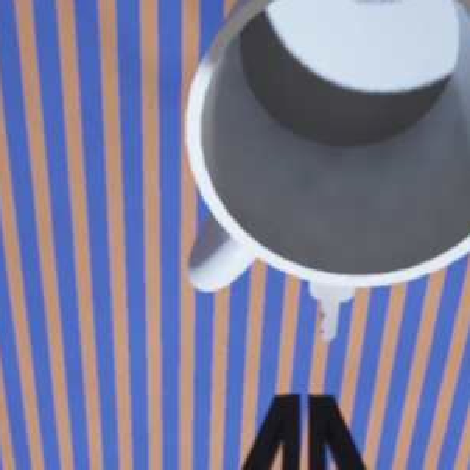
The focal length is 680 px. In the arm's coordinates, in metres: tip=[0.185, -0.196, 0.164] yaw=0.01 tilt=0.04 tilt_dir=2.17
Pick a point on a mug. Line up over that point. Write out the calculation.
Mug: pixel (357, 115)
Going straight down, the gripper lands at: (313, 112)
Gap right in the image ~ 0.016 m
Gap up in the image ~ -0.001 m
Image right, in the arm's axes = (cos(yaw), sin(yaw)) = (cos(0.01), sin(0.01)) = (1.000, 0.010)
Image up, in the arm's axes = (-sin(yaw), cos(yaw)) = (-0.010, 1.000)
Move = gap right * image right + gap up * image up = 0.016 * (1.000, 0.010) + (-0.001) * (-0.010, 1.000) = (0.016, -0.001) m
Goal = tip + move = (0.185, -0.196) + (0.016, -0.001) = (0.201, -0.197) m
Distance to move = sqrt(0.016**2 + (-0.001)**2) = 0.016 m
Lined up before moving (within 0.02 m)? 0.016 < 0.02, so yes
